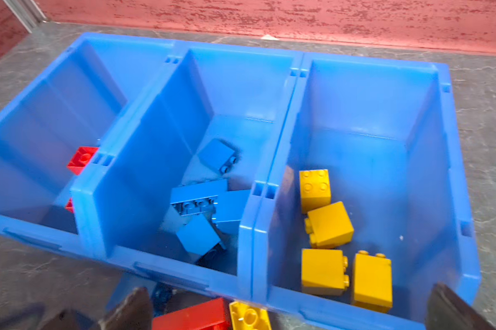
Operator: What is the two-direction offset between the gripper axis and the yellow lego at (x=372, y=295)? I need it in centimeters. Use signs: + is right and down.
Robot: (7.4, 13.1)
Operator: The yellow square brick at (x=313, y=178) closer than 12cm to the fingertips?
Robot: no
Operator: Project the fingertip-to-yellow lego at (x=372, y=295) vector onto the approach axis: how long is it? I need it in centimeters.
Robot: 10.3
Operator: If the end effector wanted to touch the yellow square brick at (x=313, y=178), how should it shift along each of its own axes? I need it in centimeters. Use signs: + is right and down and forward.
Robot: (2.9, 7.9, 19.6)
